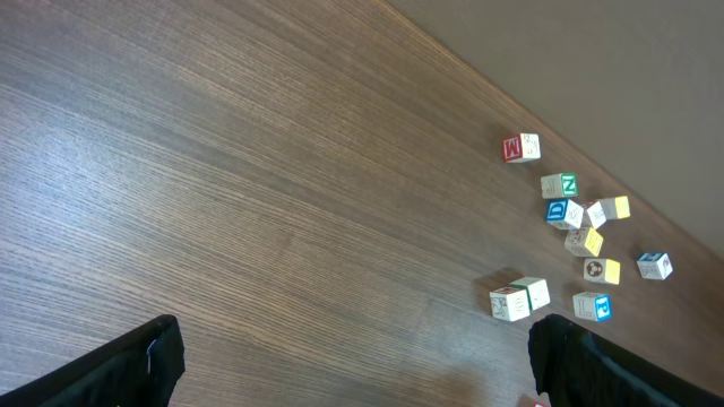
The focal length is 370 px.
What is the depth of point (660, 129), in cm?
44.2
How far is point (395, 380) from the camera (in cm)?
37.0
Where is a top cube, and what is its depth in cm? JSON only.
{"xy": [522, 146], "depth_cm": 43.9}
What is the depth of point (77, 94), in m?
0.283
